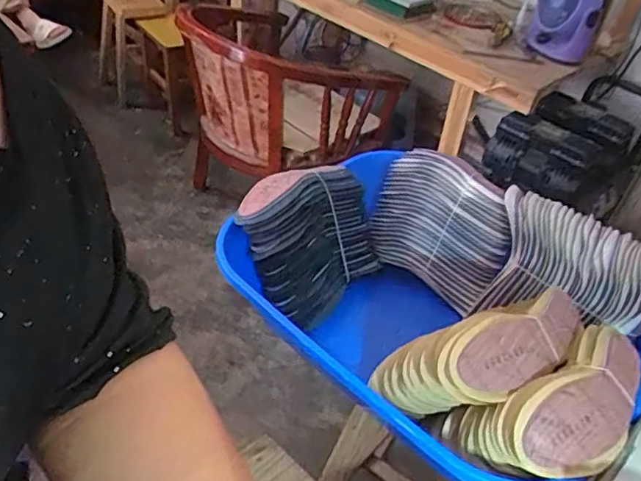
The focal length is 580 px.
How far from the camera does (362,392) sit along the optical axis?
0.694 m

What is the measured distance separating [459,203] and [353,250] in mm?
196

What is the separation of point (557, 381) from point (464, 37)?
1089 millimetres

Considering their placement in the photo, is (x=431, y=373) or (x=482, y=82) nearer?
(x=431, y=373)

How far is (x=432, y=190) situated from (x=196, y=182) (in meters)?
1.443

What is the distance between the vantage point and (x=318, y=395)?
5.047 ft

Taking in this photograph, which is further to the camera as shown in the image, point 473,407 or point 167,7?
point 167,7

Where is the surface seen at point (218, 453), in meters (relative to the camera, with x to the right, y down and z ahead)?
(-0.053, 0.112, 0.303)

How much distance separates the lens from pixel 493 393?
659 mm

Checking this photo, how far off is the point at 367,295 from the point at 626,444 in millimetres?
463

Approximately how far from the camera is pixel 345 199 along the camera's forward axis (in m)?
0.999

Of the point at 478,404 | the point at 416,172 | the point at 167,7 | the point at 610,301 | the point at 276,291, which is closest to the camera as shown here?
the point at 478,404

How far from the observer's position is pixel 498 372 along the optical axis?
66.8 centimetres

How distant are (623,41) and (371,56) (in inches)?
44.03

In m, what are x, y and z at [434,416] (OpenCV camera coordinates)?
(0.150, 0.233, 0.769)

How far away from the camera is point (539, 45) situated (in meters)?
1.409

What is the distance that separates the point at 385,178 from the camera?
1.056m

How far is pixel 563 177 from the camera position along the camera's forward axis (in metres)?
1.422

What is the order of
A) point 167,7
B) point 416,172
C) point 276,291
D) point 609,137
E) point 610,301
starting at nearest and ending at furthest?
1. point 610,301
2. point 276,291
3. point 416,172
4. point 609,137
5. point 167,7

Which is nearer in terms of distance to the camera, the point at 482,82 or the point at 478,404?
the point at 478,404

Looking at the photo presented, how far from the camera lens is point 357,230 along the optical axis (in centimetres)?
102.5

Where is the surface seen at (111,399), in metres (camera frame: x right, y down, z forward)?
(-0.112, 0.086, 0.308)

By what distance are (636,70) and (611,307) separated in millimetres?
905
